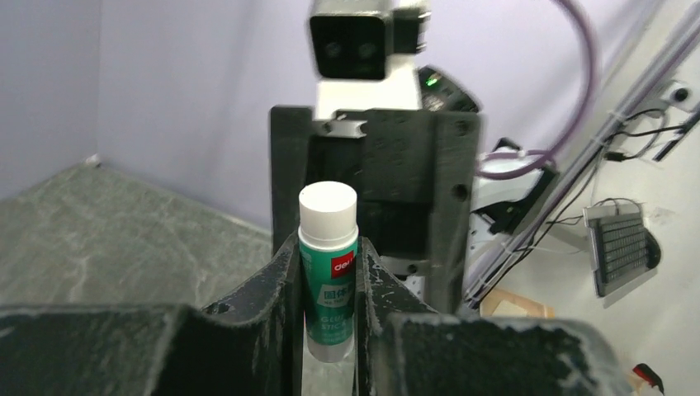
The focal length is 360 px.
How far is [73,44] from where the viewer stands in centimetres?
67.3

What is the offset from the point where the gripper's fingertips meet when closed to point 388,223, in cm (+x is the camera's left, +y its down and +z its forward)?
(-2.8, -0.4, 5.5)

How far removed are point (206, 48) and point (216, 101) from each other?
10.8 centimetres

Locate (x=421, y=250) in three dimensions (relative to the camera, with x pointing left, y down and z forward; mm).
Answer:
(-42, 29, 208)

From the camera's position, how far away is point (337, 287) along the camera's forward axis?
9.1 cm

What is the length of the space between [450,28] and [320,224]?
720mm

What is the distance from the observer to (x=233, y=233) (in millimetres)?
813

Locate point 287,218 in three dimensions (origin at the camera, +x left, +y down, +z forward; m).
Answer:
(0.029, 0.008, 0.168)

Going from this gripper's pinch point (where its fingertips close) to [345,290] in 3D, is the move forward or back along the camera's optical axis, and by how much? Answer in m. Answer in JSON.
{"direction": "back", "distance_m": 0.061}

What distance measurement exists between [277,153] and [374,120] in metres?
0.054

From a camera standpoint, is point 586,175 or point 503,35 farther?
point 586,175

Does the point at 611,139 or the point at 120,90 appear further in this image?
the point at 120,90

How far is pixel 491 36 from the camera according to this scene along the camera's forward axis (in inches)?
27.66

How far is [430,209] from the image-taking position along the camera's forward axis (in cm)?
19.7

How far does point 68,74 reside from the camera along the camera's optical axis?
689mm

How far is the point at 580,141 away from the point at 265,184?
71.3cm

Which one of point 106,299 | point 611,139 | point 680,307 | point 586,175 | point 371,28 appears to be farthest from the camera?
point 680,307

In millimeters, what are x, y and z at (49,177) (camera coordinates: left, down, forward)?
(621, -47, 731)

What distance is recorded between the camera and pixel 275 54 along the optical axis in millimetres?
716

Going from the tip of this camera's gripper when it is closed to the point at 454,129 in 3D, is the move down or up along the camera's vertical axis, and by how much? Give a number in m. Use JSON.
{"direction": "up", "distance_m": 0.052}

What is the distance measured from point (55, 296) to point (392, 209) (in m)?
0.603

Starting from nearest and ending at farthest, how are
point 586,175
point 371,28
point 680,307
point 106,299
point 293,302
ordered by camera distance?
point 293,302 → point 371,28 → point 106,299 → point 586,175 → point 680,307

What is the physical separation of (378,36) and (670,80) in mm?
748

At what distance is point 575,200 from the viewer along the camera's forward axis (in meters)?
0.782

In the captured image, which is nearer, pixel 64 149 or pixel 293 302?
pixel 293 302

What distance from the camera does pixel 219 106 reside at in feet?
2.549

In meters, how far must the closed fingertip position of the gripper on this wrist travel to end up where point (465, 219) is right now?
0.061
